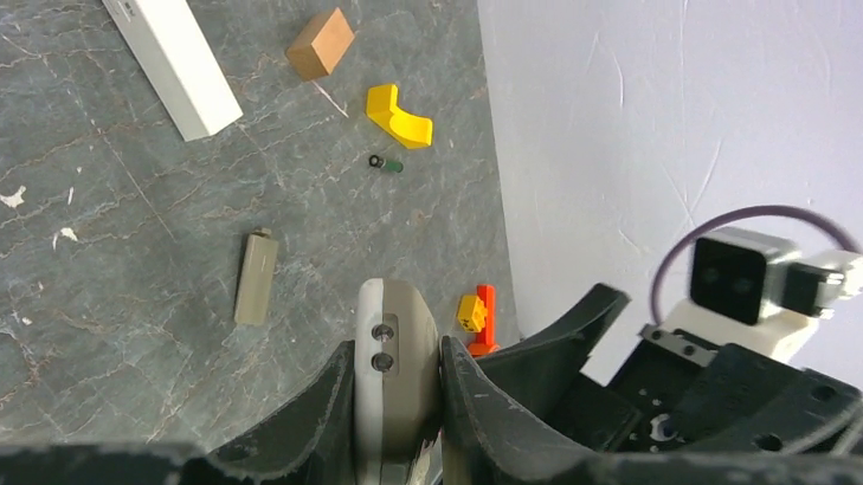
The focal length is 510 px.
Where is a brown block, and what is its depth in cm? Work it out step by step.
Location: (316, 50)
Edge pixels: (303, 29), (340, 58)
Size in pixels = √((340 - 303)² + (58 - 29)²) = 47 px
True size ≈ 3.2 cm
Distance from the camera = focal length × true size / size in pixels = 510 × 3.2 / 47 = 34.7 cm
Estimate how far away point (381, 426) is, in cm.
11.4
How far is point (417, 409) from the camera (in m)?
0.115
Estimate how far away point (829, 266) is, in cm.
23.5
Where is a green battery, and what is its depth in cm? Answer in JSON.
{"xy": [386, 165], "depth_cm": 45.3}
